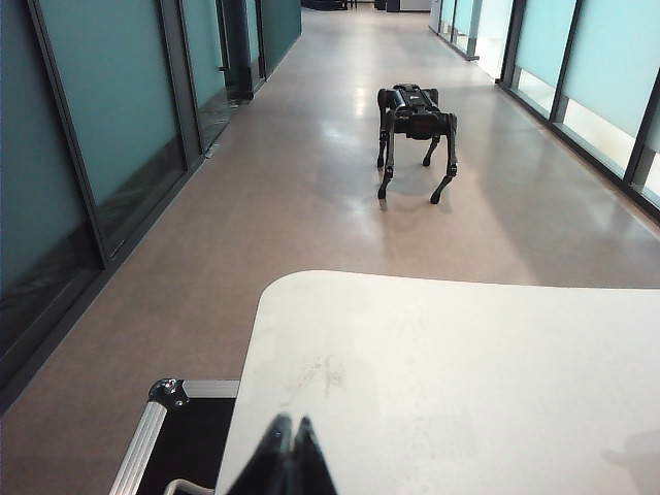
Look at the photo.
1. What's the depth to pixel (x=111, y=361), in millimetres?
Looks like 1247 mm.
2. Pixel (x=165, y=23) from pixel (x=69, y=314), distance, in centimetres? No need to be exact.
Just about 132 cm.
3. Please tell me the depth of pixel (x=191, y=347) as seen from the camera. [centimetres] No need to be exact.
The camera is 129 cm from pixel (x=191, y=347).
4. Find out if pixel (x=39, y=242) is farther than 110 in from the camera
No
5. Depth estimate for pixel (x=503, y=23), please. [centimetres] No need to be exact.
I'd estimate 374 cm.
